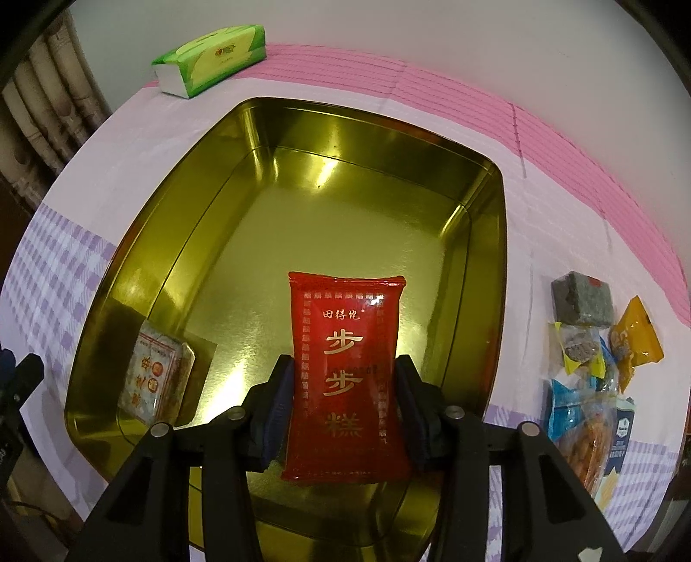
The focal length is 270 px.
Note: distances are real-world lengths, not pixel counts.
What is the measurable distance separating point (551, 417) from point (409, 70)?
383 mm

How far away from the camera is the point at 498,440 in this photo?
0.064 m

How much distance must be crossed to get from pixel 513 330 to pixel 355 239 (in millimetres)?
114

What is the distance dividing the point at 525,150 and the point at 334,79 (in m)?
0.219

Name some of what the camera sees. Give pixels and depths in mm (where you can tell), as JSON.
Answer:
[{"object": "gold tin", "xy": [483, 276]}, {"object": "pale wrapped packet", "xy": [156, 381]}, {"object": "red snack packet", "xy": [345, 381], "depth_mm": 101}]

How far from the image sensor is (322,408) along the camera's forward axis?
97 millimetres

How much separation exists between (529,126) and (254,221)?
340 millimetres

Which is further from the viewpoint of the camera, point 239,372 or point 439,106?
point 439,106

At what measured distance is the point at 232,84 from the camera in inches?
8.40

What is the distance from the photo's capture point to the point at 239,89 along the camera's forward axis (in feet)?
0.685

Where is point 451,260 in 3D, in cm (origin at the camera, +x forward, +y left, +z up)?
(15.1, -6.5, 1.9)

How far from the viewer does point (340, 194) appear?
159 millimetres

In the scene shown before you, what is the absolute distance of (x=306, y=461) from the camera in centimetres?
9.0

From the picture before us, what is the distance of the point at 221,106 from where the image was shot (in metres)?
0.197

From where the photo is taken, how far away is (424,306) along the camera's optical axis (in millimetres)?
141

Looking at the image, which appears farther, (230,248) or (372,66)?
(372,66)

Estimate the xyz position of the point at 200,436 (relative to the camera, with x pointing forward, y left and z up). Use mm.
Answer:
(65, 45, -45)

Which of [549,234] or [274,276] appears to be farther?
[549,234]
